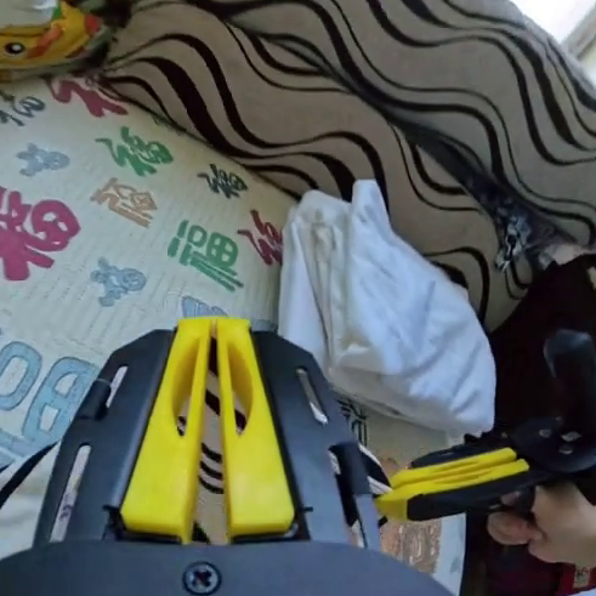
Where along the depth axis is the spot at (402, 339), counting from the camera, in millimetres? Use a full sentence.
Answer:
The spot at (402, 339) sits 330 millimetres from the camera.
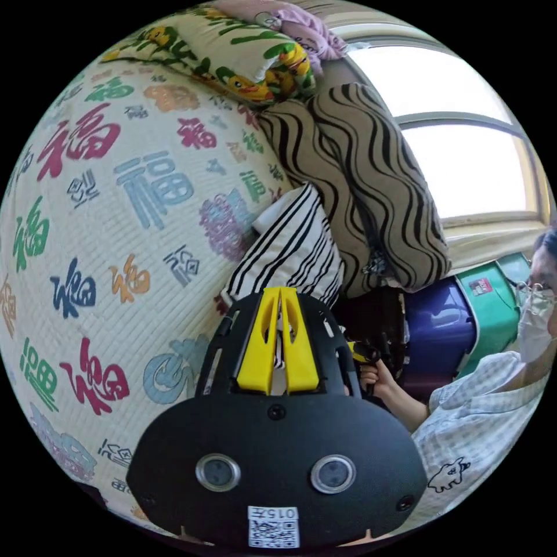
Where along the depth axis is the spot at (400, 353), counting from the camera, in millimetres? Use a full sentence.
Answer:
The spot at (400, 353) sits 521 millimetres from the camera.
